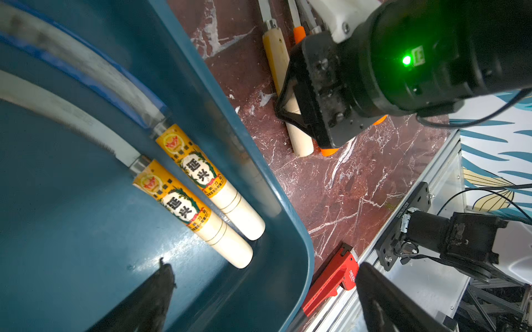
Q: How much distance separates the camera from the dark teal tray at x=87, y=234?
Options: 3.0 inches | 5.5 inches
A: 5.5 inches
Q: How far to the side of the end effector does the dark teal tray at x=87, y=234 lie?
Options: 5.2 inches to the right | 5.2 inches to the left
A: 5.2 inches to the left
